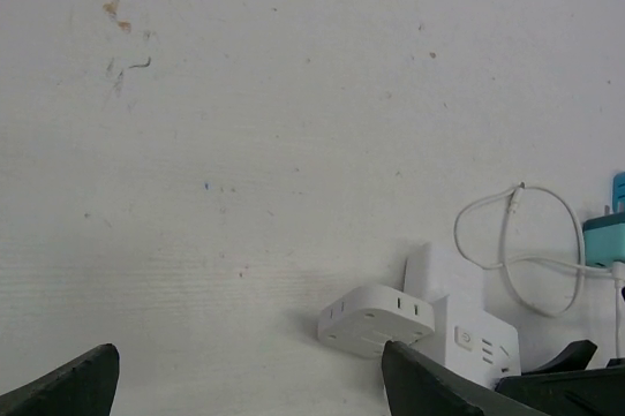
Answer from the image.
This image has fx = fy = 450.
Give the lateral move that would center the gripper on the white plug block at x=375, y=315. Report lengths in cm. right by 6.6
How close are the fingertips to the teal charger, distance-wise? Report lengths in cm. 40.9
how far do I still have to push forward to be even with the white plug block at x=375, y=315
Report lengths in cm. 7.4
